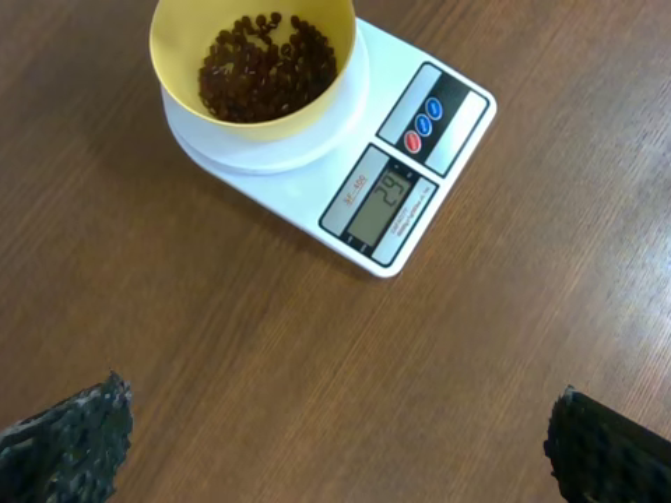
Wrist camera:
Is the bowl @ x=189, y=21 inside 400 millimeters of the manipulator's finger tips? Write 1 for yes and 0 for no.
1
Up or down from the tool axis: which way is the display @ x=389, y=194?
down
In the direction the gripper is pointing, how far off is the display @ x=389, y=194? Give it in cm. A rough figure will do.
22
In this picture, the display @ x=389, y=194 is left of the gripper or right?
right
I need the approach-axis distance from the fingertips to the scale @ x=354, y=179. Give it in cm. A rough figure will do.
22
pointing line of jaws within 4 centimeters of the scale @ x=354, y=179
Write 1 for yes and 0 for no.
1
